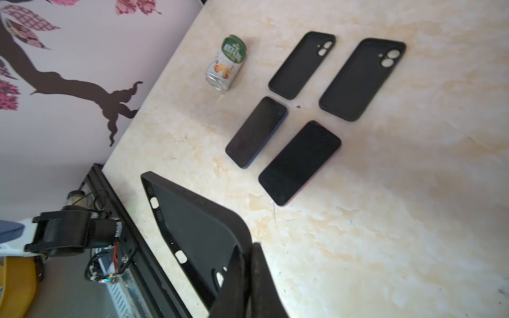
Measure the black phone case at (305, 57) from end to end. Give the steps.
Physical size ≈ 15.5 cm
Opposite edges: (278, 94), (324, 33)
Size in the image = √((324 - 278)² + (94 - 33)²) = 76 px
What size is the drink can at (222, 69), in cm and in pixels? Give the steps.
Physical size ≈ 12.2 cm
Opposite edges: (213, 86), (240, 39)
Size in the image = √((240 - 213)² + (86 - 39)²) = 54 px
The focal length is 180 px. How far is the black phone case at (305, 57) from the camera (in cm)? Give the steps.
Distance = focal length · physical size / size in the image = 180 · 15.5 / 76 = 36.7 cm
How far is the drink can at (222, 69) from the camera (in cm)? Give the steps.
Distance = focal length · physical size / size in the image = 180 · 12.2 / 54 = 40.7 cm
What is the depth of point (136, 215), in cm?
45.9
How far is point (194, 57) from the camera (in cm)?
58.0
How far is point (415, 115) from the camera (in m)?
0.26
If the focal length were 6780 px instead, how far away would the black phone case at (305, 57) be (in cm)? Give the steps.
Distance = focal length · physical size / size in the image = 6780 · 15.5 / 76 = 1382.8 cm
